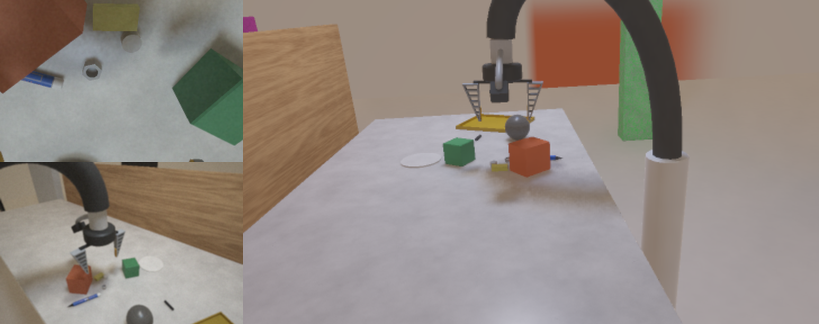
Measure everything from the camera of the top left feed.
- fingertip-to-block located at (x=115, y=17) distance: 10.2 cm.
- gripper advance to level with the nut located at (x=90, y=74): 9.3 cm.
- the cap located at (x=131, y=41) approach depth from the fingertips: 8.6 cm.
